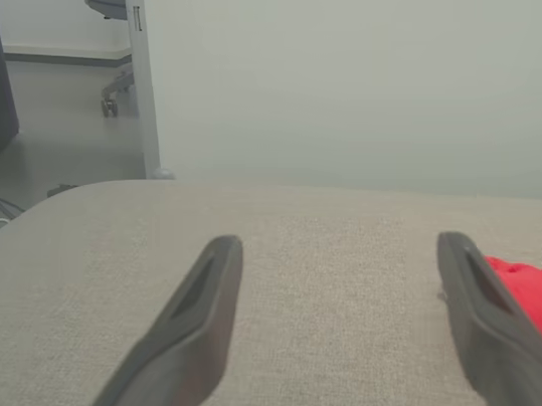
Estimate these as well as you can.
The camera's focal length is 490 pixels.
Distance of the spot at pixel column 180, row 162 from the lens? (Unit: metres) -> The spot at pixel column 180, row 162 lies at roughly 0.878 metres from the camera.
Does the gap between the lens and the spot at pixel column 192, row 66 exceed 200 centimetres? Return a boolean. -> False
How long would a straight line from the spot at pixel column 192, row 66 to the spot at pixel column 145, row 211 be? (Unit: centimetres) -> The vector from the spot at pixel column 192, row 66 to the spot at pixel column 145, row 211 has a length of 40.6 centimetres.
